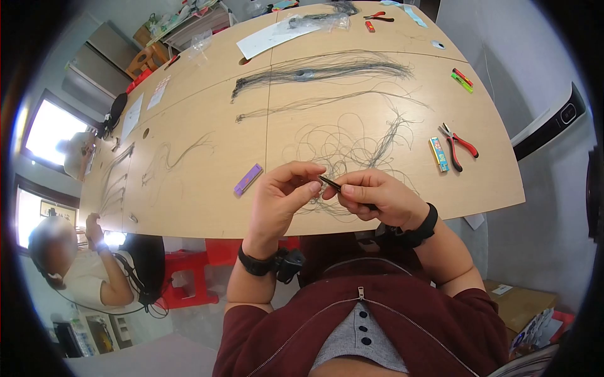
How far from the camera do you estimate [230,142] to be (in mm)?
434

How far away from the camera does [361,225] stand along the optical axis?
347mm

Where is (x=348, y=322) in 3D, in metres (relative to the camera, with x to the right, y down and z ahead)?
(0.052, 0.162, 0.202)

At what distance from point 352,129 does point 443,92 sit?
29.4cm

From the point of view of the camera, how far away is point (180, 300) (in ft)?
2.620

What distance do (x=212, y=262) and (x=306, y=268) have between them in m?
0.398

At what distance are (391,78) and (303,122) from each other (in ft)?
0.863

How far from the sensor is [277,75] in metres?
0.457

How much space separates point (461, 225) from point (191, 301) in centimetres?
164.1

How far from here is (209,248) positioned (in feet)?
2.238

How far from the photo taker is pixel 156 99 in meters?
0.585

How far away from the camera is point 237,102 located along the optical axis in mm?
460

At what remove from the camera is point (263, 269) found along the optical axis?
0.272 m

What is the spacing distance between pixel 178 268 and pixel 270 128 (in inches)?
38.03

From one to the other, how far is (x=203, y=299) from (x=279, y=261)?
105.3 centimetres

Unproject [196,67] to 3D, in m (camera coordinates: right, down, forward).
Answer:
(-0.458, -0.524, 0.568)

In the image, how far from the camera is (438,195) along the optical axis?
329 mm

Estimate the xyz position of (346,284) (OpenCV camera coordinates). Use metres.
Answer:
(0.061, 0.143, 0.279)
